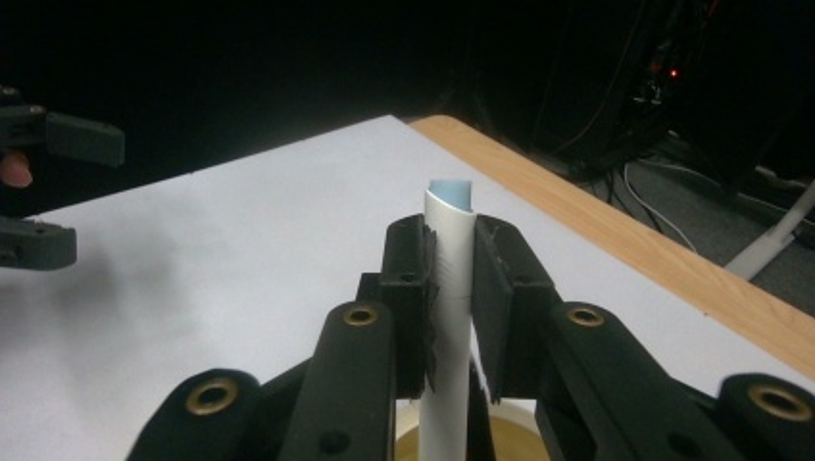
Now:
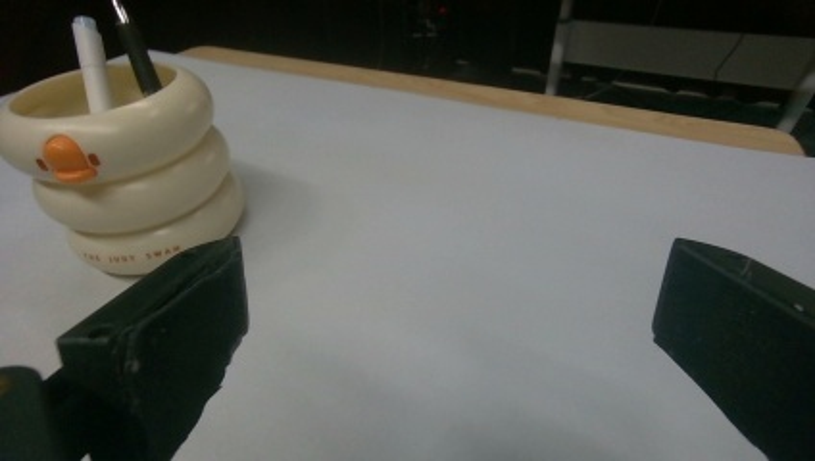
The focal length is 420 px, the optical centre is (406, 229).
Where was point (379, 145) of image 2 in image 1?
out of view
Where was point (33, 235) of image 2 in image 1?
out of view
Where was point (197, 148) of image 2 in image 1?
out of view
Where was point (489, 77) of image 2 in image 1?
[708, 167]
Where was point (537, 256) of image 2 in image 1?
out of view
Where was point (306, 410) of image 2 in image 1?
out of view
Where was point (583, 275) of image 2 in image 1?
out of view
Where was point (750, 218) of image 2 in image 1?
out of view
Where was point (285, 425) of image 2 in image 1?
out of view
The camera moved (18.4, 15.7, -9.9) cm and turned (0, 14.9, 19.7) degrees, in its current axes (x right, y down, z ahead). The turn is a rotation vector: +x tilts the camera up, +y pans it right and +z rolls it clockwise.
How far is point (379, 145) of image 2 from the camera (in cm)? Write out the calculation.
Match in image 1: out of view, so can't triangulate
Depth by eye ≈ 36.3 cm
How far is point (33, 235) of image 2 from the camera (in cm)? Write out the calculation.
Match in image 1: out of view, so can't triangulate
Depth by eye ≈ 28.4 cm
